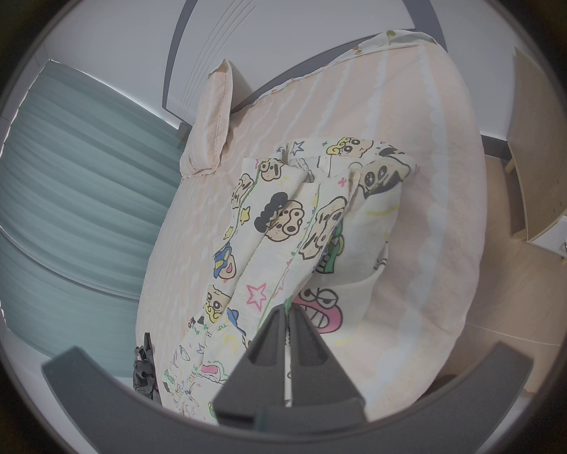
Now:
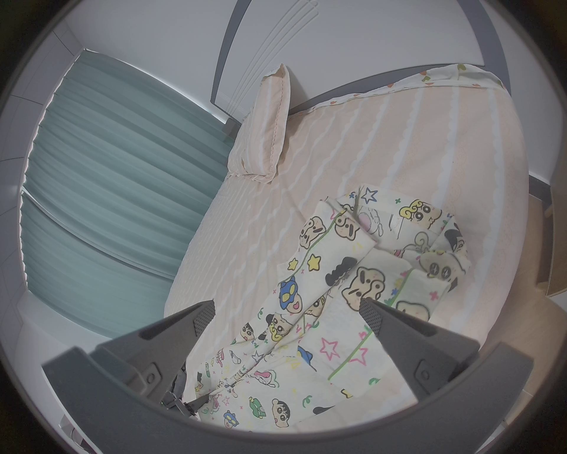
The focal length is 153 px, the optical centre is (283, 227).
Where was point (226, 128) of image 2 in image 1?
[178, 134]
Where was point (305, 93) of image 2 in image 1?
[249, 87]
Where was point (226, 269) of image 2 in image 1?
[176, 268]
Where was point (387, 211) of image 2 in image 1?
[314, 155]
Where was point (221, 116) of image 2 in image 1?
[173, 121]
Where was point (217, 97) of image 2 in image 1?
[168, 101]
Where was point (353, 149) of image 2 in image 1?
[286, 121]
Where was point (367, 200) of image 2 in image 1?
[294, 153]
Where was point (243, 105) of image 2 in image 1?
[193, 107]
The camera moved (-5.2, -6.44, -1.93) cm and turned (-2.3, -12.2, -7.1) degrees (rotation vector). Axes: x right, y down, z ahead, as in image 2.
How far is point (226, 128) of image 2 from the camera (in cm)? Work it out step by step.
Match in image 1: (178, 134)
Lens distortion: too large to triangulate
Depth by eye ≈ 128.4 cm
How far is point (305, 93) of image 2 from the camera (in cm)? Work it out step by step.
Match in image 1: (249, 87)
Lens distortion: too large to triangulate
Depth by eye ≈ 48.2 cm
